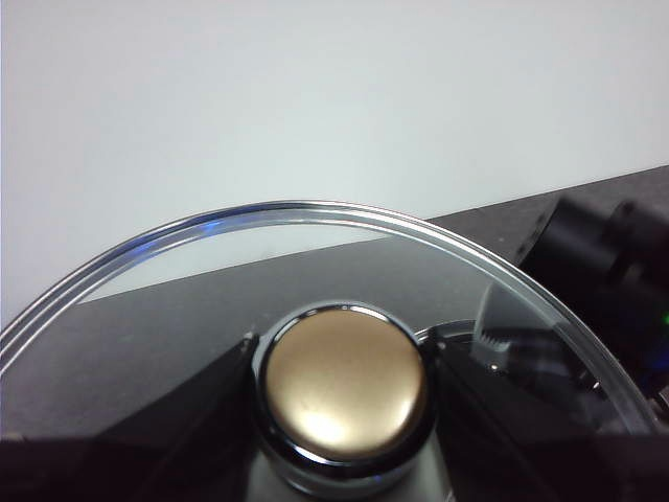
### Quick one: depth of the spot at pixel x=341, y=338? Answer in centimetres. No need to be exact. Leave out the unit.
11

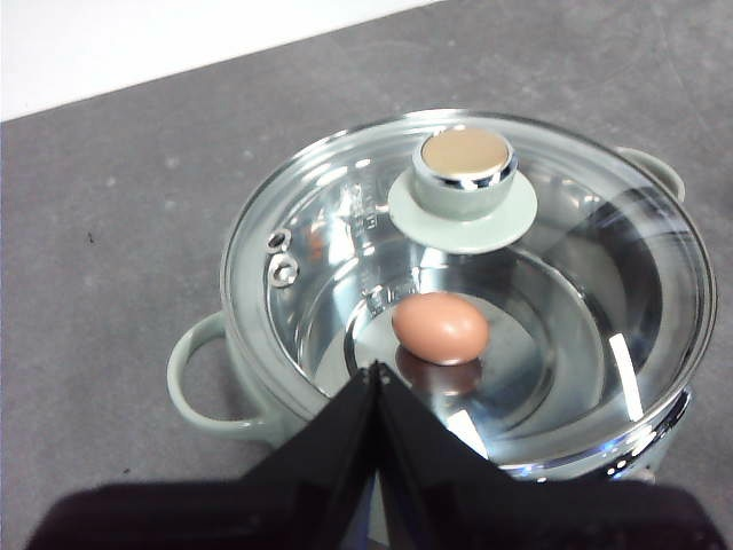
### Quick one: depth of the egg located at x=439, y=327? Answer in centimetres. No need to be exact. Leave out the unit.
30

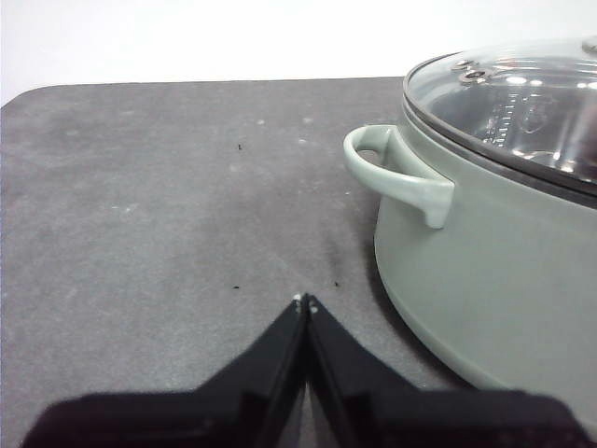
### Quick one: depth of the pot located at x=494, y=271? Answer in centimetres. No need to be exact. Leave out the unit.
19

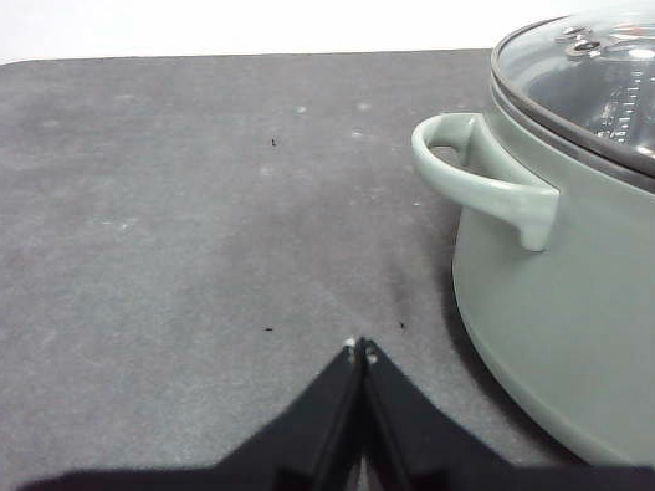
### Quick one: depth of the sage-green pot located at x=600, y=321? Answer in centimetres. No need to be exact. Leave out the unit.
19

